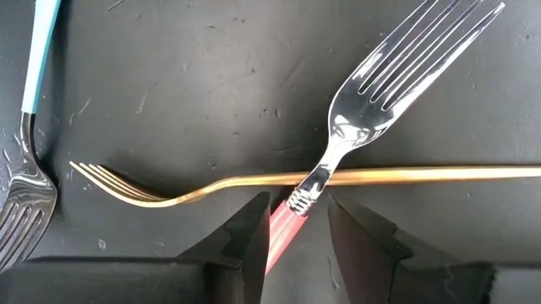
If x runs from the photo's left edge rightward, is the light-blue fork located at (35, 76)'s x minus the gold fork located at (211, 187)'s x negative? yes
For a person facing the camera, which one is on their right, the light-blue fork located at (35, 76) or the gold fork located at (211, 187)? the light-blue fork
